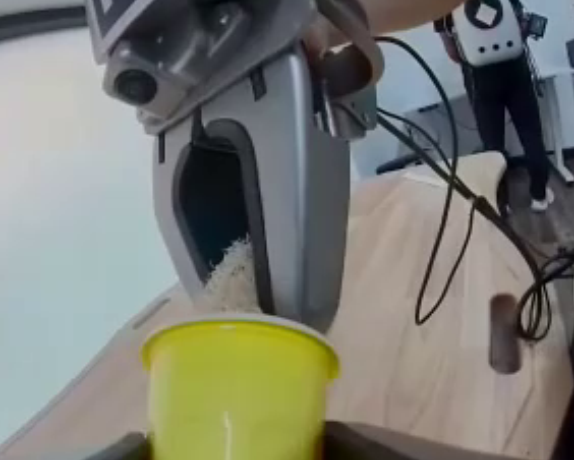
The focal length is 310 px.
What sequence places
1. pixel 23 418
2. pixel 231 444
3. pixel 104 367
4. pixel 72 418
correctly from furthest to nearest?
1. pixel 23 418
2. pixel 104 367
3. pixel 72 418
4. pixel 231 444

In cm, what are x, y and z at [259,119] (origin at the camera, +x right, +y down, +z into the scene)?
(-0.8, -3.7, 9.9)

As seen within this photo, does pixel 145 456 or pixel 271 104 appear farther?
pixel 271 104

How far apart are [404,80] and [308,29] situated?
229.2 cm

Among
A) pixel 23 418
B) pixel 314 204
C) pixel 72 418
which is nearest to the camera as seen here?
pixel 314 204

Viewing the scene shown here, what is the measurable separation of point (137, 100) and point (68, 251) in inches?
35.74

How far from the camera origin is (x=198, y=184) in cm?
13.8

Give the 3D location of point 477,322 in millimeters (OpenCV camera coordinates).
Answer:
(211, 95, 309)

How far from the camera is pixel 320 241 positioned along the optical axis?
0.316 ft

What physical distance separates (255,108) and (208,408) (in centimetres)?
9.2

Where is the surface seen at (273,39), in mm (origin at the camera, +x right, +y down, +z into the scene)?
(-2, -60, 92)

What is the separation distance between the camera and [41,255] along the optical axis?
0.719 metres

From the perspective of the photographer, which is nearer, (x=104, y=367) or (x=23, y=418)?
(x=104, y=367)

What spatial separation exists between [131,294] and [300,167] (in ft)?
3.391

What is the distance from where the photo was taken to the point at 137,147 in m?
1.065

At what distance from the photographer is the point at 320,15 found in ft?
0.312

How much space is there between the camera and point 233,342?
7.7cm

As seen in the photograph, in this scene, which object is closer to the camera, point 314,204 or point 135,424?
point 314,204

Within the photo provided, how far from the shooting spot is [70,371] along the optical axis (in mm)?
716

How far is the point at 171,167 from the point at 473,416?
11.42 inches

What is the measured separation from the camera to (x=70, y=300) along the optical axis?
30.19 inches

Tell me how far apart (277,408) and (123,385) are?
0.475 m

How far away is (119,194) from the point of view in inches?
38.30
